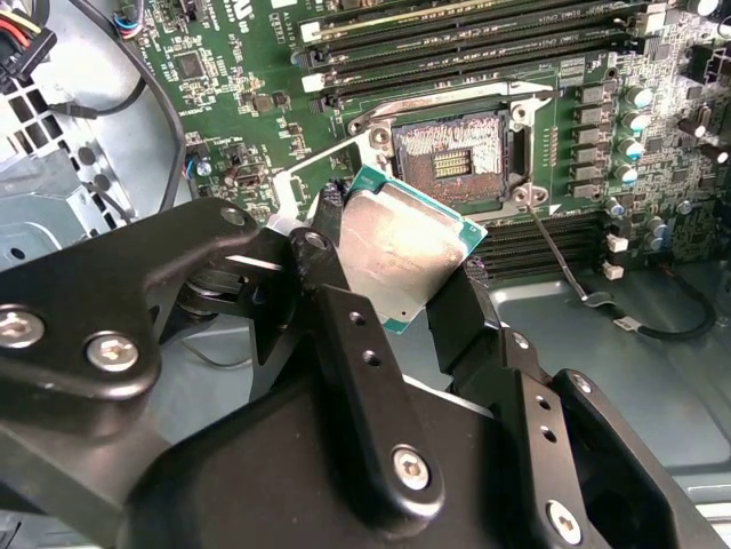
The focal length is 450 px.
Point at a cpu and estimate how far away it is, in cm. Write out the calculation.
Pixel: (402, 245)
Edges: (348, 202), (442, 283)
Apparent size = sqrt((442 - 348)^2 + (283 - 202)^2) = 124 px
Actual size ≈ 4.0 cm
Distance from the camera = focal length * actual size / apparent size = 450 * 4.0 / 124 = 14.5 cm
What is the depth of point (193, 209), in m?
0.103
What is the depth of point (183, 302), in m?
0.104
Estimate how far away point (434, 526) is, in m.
0.064
